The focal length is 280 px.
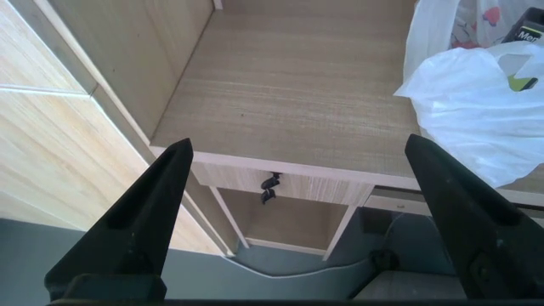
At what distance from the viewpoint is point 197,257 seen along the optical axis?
91.7 cm

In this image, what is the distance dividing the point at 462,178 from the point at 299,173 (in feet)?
0.82

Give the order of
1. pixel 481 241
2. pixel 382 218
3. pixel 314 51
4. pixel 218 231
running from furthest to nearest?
pixel 382 218, pixel 218 231, pixel 314 51, pixel 481 241

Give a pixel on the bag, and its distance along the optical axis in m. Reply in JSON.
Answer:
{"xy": [476, 93], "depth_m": 0.254}

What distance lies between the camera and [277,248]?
91.6 cm

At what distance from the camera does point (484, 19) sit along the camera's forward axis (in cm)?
42.9

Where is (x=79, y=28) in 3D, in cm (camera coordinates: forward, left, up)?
(23.2, 16.3, 11.1)

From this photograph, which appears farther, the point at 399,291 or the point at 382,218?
the point at 382,218

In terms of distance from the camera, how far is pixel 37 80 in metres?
0.25

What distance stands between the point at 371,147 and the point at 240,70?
0.734 feet

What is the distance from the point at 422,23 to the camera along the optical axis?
34.7 cm

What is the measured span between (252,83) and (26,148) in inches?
12.85

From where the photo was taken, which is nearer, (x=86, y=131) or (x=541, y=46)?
(x=541, y=46)

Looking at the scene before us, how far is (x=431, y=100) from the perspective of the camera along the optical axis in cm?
27.2

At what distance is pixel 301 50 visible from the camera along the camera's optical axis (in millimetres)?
440

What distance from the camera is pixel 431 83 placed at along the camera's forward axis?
269 mm

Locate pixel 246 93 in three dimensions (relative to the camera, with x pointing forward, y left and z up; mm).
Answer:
(394, 35, 92)

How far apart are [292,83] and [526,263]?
1.186 ft
